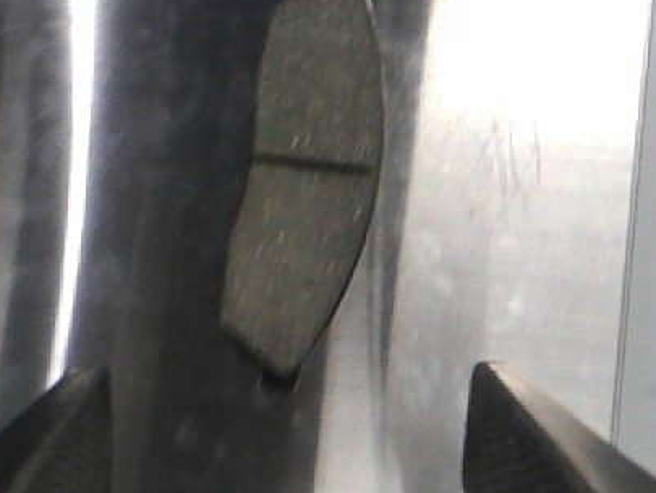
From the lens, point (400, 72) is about 211 mm away.
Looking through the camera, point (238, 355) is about 217 mm away.
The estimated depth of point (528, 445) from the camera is 96 mm.
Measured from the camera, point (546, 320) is 214 mm away.
